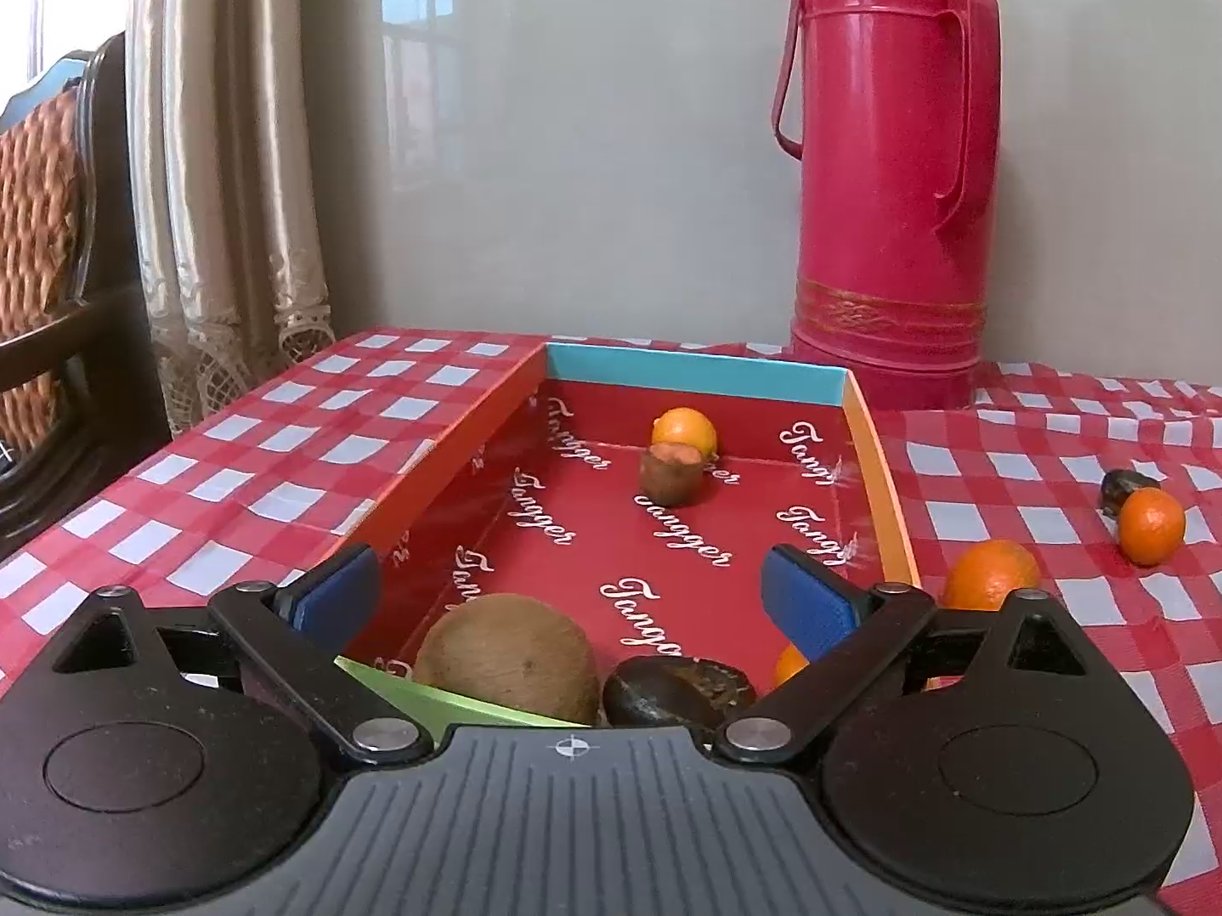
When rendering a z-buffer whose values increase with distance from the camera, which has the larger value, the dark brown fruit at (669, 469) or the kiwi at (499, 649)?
the dark brown fruit
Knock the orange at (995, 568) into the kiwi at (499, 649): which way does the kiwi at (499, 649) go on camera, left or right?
left
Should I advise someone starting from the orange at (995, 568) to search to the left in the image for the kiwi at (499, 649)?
yes
